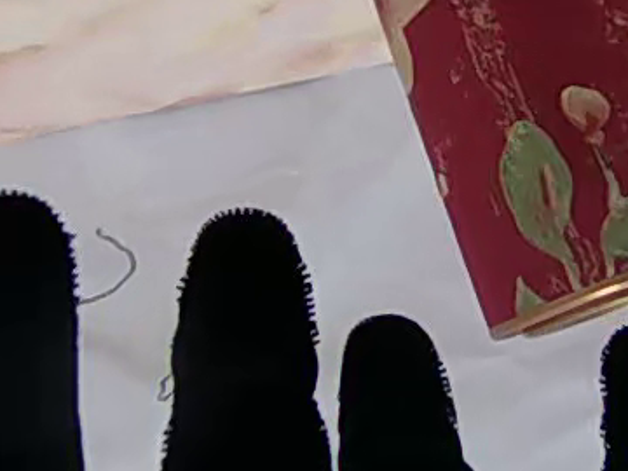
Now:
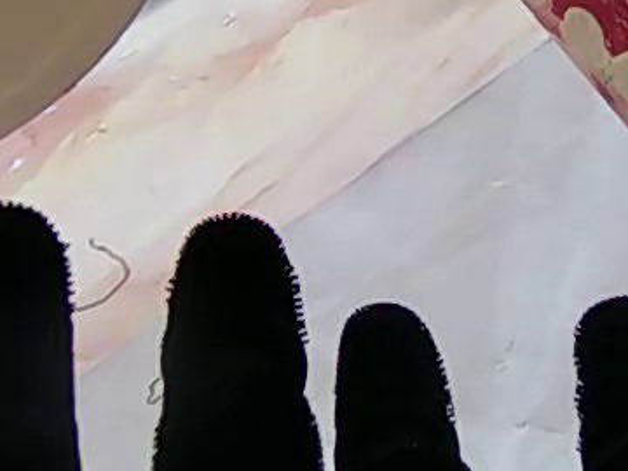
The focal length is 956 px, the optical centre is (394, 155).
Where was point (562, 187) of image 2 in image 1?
[353, 200]
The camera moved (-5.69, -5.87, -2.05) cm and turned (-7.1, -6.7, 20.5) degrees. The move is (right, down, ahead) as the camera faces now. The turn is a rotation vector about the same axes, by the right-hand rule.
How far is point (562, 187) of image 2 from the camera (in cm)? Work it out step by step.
Same point in image 1: (353, 200)
Lens distortion: small
Without the rotation = (353, 200) rotated by (7.1, 6.7, -20.5) degrees = (460, 75)
Disparity in y = 75 − 187 = -112 px
Pixels from centre = 75 − 155 = -80 px
Depth = (focal length × move down − pixels from centre × move ahead) / disparity = (956 × (-5.87) − (-80) × (-2.05)) / (-112) = (-5611.72 − 164) / (-112) = -5775.72 / (-112) = 51.6 cm
